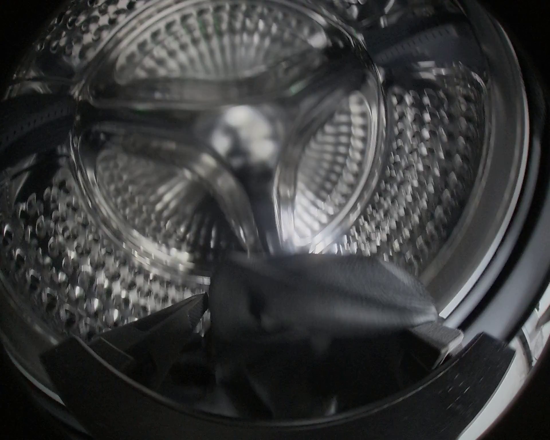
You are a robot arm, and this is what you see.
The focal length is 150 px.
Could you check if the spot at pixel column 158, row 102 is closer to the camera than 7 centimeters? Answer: no
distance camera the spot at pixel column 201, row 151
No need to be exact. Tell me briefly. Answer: The camera is 16 centimeters from the spot at pixel column 201, row 151.
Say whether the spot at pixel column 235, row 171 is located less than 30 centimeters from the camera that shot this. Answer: yes
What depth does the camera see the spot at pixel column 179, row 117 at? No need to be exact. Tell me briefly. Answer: I'd say 13 centimeters.
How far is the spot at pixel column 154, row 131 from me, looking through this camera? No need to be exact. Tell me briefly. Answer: Its depth is about 13 centimeters.
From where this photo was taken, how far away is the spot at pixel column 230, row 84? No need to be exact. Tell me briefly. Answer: Somewhere near 13 centimeters.
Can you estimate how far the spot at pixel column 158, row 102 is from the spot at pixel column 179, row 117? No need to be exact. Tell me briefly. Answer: 4 centimeters or so.
